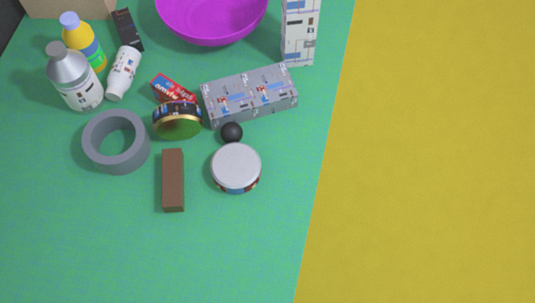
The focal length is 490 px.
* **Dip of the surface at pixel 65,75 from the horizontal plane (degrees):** 55
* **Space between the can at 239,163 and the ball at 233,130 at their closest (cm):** 0.4
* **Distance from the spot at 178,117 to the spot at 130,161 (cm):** 11.1
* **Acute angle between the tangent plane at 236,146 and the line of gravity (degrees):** 88
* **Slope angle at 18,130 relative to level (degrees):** 0
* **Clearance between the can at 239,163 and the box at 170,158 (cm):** 4.8
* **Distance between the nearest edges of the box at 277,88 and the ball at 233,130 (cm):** 0.5
